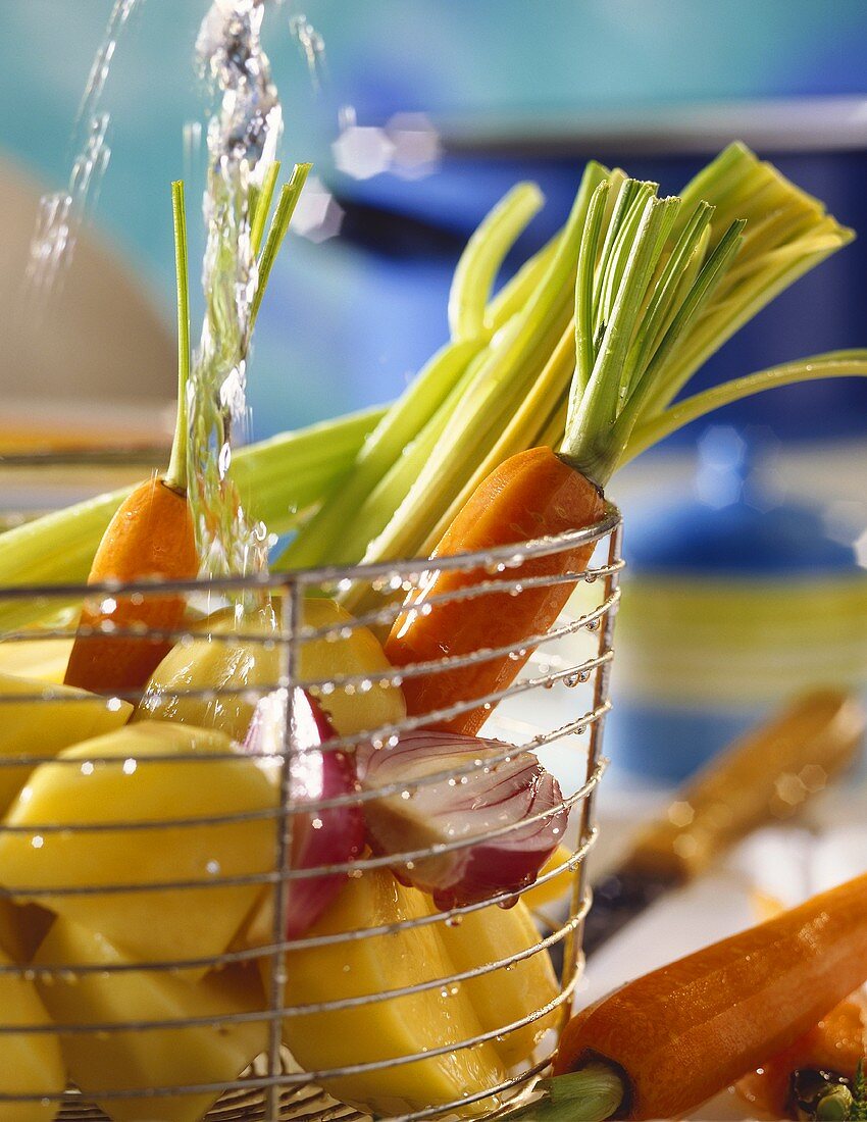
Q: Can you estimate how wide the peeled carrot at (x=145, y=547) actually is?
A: Something like 2.9 centimetres.
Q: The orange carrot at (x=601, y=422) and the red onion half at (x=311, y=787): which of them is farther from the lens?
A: The farther one is the orange carrot.
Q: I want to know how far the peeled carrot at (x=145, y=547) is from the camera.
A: Roughly 62.4 centimetres.
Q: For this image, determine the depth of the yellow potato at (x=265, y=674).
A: That's 56.8 centimetres.
